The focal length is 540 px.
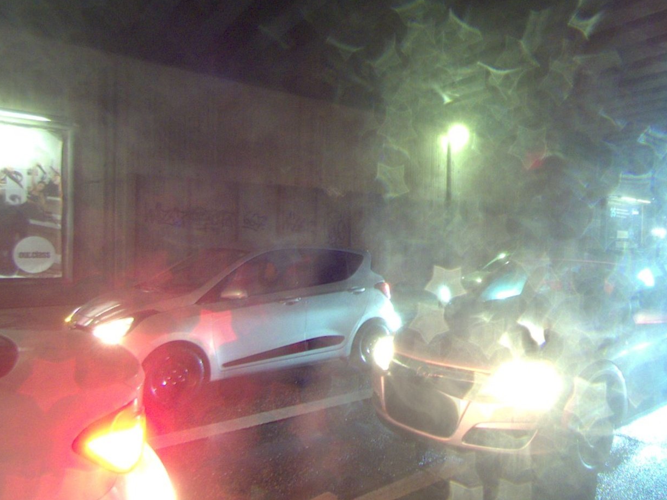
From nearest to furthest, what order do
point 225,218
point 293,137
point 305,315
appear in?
1. point 305,315
2. point 225,218
3. point 293,137

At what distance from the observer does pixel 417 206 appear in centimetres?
1558

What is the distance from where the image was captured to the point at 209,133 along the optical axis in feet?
38.5

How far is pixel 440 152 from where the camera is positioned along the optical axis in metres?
16.1

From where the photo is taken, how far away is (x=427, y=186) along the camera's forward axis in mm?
15785

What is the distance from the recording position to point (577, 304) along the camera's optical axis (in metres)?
5.04

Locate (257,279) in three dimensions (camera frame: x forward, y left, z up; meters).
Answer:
(5.67, 0.77, -0.29)

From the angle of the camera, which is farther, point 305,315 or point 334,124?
point 334,124

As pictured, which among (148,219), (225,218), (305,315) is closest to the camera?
(305,315)

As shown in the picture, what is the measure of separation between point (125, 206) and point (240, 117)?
311 cm

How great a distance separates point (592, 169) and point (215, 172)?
54.7 ft

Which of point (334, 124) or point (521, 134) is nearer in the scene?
point (334, 124)

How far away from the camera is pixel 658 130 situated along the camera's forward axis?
18303 mm

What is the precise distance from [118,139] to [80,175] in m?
0.97

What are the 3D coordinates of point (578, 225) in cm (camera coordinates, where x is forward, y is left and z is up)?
(2125, -1001, 95)

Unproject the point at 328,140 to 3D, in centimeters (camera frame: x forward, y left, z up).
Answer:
(1361, 11, 263)

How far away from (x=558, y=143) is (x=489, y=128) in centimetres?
413

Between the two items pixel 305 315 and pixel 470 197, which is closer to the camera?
pixel 305 315

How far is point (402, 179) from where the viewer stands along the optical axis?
15.2 meters

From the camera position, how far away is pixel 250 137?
12.3 m

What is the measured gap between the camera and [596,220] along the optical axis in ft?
72.5

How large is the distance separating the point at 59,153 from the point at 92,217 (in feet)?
3.98

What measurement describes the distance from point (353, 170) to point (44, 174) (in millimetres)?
6972
